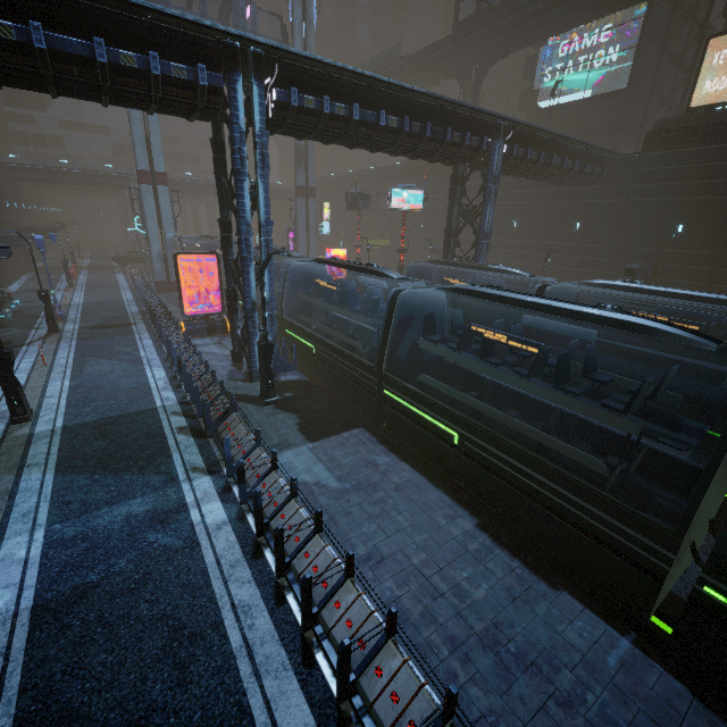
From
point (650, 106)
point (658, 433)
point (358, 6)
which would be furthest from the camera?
point (358, 6)

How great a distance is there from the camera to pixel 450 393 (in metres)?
9.86

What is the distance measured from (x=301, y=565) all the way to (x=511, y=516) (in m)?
5.11

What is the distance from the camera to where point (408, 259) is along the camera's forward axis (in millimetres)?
45594

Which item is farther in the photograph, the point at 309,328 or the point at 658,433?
the point at 309,328

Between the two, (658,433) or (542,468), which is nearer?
(658,433)

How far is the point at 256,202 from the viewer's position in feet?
48.5

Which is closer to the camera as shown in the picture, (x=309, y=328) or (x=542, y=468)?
(x=542, y=468)

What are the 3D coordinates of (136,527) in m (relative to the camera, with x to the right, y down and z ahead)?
(-5.18, 3.75, 8.31)

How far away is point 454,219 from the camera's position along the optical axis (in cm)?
2308

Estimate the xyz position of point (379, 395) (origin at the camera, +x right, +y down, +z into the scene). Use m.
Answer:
(0.57, 1.12, 12.62)

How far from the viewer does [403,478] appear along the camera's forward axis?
10289 millimetres

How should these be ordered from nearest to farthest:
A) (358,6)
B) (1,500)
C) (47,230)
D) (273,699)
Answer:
(273,699) < (1,500) < (47,230) < (358,6)

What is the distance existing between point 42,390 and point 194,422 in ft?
23.8

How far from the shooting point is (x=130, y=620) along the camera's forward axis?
639 centimetres

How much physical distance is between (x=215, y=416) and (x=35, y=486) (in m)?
4.74

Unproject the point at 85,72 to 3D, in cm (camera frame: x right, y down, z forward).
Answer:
(-790, -829, 1034)

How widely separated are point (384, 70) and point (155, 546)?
5336cm

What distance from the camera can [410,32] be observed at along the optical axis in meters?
58.4

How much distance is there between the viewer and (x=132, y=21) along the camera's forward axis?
10.2m

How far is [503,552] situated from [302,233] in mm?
37274

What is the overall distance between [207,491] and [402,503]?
16.7 ft

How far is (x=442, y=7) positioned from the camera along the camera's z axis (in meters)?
52.8
